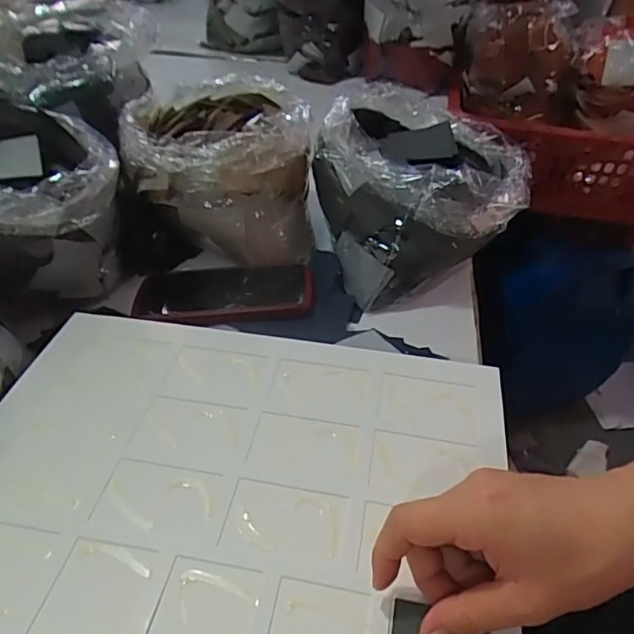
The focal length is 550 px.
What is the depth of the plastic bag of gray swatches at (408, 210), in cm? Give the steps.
Edges: (379, 82), (379, 309)
Real size ~ 24.3 cm
Size in the image = 309 - 82 = 227 px
Depth = focal length * real size / size in the image = 550 * 24.3 / 227 = 58.9 cm
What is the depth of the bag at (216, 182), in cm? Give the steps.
Edges: (120, 158), (311, 158)
Real size ~ 21.3 cm
Size in the image = 311 - 120 = 191 px
Depth = focal length * real size / size in the image = 550 * 21.3 / 191 = 61.3 cm
